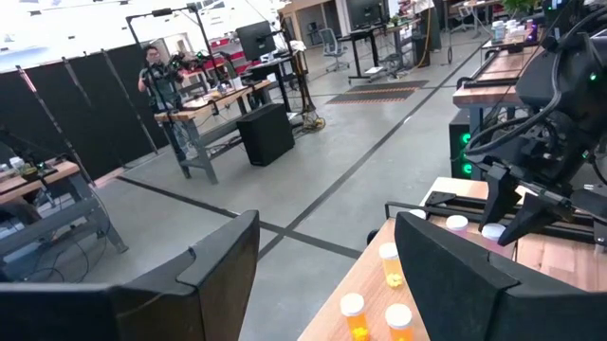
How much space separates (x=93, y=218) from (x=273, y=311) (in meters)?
1.93

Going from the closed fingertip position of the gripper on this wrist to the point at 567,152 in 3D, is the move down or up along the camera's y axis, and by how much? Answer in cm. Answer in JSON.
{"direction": "up", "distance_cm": 4.2}

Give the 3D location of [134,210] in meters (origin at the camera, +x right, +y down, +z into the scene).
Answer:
(-1.890, 0.415, 3.371)

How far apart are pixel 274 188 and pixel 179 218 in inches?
37.79

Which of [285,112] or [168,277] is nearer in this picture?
[168,277]

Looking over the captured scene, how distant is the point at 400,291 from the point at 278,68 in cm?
440.9

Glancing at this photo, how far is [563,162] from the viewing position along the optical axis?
348 mm

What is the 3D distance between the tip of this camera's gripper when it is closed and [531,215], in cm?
36.5

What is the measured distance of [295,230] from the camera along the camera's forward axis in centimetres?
235.3

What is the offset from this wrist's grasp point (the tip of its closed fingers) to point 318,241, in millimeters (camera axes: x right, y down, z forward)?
(80, 461, 2066)

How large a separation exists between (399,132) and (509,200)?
3272 millimetres

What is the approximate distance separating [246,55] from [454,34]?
4.63 meters

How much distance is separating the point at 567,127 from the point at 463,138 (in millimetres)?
1859

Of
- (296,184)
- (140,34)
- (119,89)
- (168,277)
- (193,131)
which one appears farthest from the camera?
(119,89)

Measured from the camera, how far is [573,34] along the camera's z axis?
0.31m

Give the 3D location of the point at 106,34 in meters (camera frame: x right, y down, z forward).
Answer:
(-2.943, -2.056, 4.501)

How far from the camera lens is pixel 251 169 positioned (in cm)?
364.8

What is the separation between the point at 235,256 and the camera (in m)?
0.08

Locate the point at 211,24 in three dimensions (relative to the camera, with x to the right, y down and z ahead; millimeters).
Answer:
(-1424, -2252, 4607)

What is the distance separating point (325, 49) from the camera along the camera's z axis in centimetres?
605.7

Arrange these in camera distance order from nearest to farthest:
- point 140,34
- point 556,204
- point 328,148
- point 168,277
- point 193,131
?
point 168,277, point 556,204, point 193,131, point 328,148, point 140,34

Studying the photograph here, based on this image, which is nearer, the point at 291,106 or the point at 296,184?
the point at 296,184

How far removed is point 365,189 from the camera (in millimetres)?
2618

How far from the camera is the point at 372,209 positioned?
234.4 centimetres

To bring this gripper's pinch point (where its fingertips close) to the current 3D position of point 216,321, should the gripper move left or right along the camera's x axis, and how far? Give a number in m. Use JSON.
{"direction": "left", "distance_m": 0.030}

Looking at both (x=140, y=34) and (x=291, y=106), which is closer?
(x=140, y=34)

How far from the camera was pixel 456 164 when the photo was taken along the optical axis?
2.12 meters
